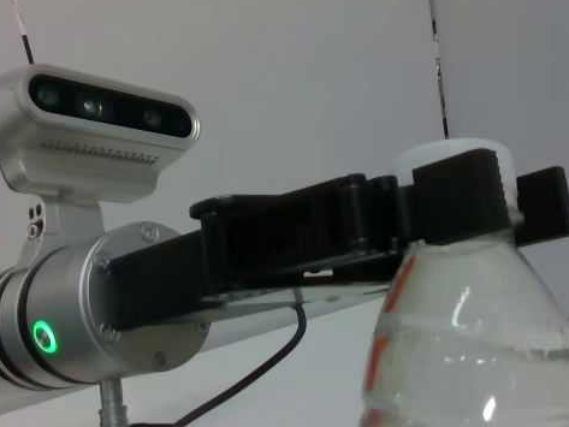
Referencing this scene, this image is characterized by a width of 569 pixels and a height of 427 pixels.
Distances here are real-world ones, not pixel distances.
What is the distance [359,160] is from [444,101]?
0.115 meters

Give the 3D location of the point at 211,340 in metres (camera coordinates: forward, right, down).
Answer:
(0.784, -0.079, 0.138)

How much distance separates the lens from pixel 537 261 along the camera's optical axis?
28.24 inches

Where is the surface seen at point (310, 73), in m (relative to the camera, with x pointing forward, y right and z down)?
(0.757, 0.027, -0.144)

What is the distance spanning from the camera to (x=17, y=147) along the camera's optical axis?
24.3cm

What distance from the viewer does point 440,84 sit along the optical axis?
79.9cm

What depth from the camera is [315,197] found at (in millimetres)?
169

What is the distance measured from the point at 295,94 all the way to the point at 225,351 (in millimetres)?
280

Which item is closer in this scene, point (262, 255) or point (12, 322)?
point (262, 255)

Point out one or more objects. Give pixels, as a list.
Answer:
- bottle (476, 392)

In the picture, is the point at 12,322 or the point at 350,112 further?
the point at 350,112

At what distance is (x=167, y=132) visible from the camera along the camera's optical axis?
266 mm

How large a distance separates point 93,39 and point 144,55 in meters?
0.048

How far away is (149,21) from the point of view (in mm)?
702

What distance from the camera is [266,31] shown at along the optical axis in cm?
73.5

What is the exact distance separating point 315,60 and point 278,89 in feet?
0.161

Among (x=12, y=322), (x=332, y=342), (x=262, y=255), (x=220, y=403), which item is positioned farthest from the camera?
(x=332, y=342)

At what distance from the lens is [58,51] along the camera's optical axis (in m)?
0.686
